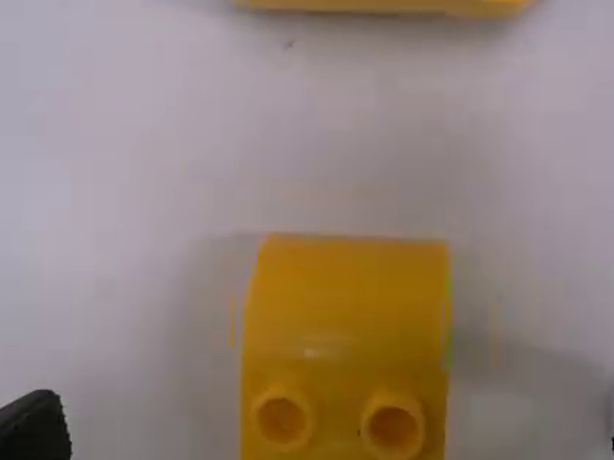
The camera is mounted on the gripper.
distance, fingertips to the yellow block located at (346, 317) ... 2.2 cm.
